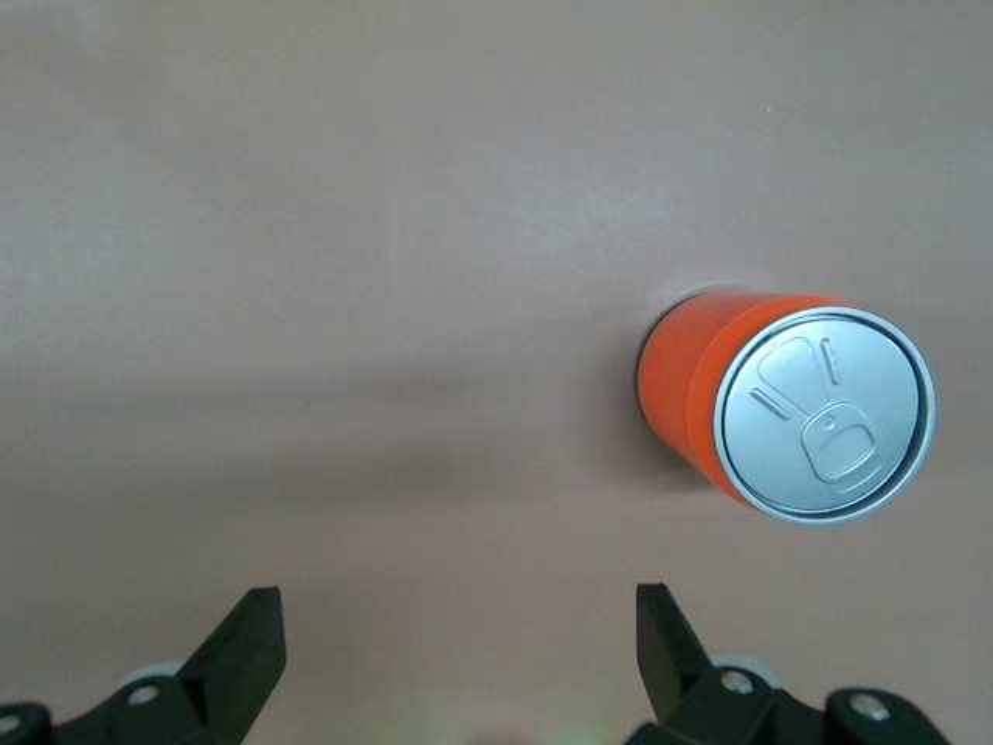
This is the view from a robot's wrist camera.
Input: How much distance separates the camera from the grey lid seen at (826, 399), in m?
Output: 0.437 metres
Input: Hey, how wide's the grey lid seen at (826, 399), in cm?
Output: 16.3 centimetres
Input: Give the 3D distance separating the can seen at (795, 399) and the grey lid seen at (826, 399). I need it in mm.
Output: 23 millimetres
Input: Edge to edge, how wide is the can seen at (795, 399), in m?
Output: 0.165 metres
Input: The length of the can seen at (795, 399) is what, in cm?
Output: 25.0 centimetres
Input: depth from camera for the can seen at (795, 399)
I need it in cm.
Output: 43.8 centimetres
